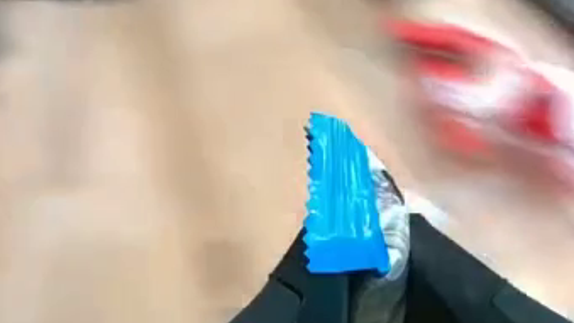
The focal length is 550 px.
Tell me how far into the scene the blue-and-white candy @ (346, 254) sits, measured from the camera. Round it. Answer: Looks like 8 centimetres.
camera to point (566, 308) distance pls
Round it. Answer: The depth is 29 centimetres.
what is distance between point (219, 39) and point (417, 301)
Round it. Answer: Close to 40 centimetres.
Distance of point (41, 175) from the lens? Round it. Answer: It's about 35 centimetres away.
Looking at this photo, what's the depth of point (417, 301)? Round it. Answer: Roughly 8 centimetres.
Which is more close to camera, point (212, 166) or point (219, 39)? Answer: Point (212, 166) is closest.
